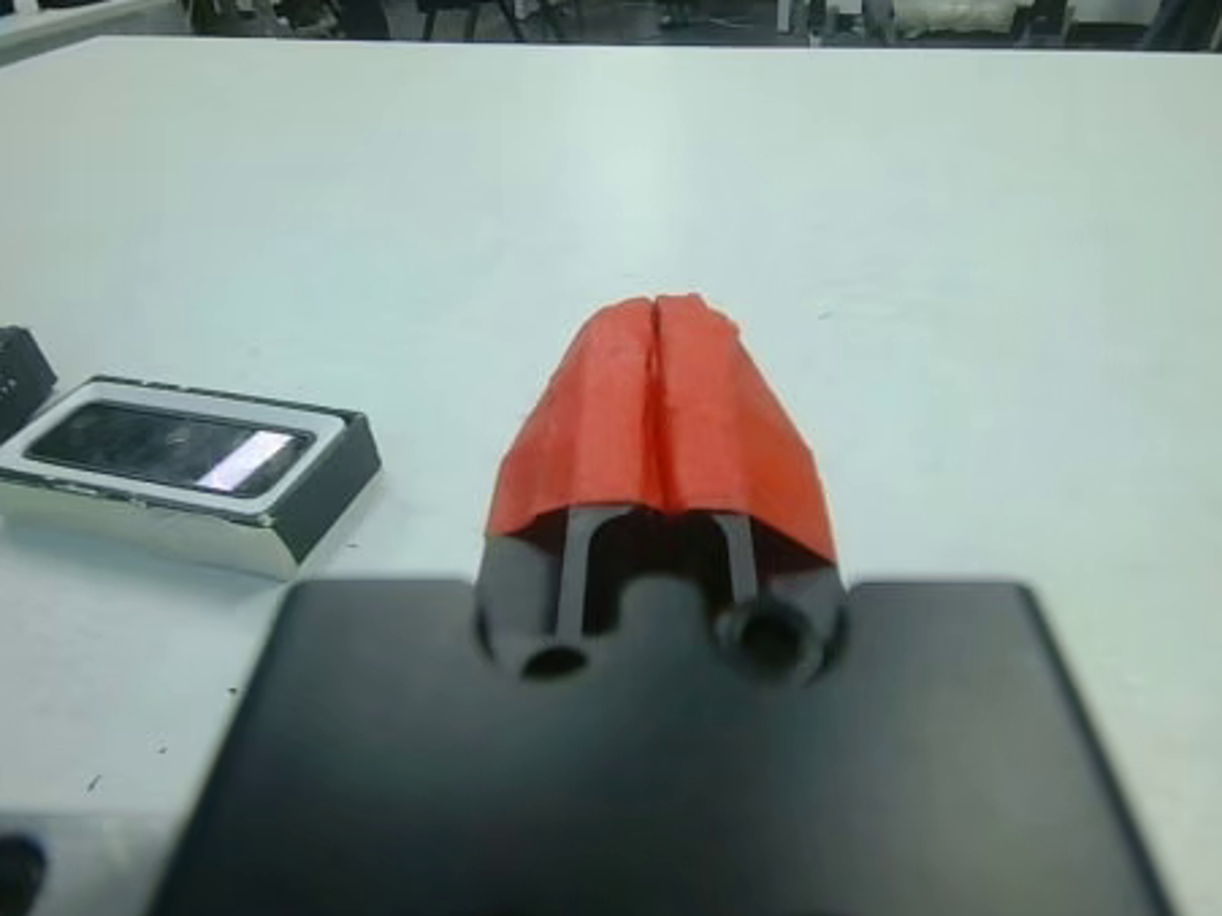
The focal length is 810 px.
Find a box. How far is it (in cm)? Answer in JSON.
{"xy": [166, 500], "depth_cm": 21.7}
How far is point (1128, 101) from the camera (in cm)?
51.6
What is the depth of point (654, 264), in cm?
36.1
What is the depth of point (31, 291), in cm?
37.7
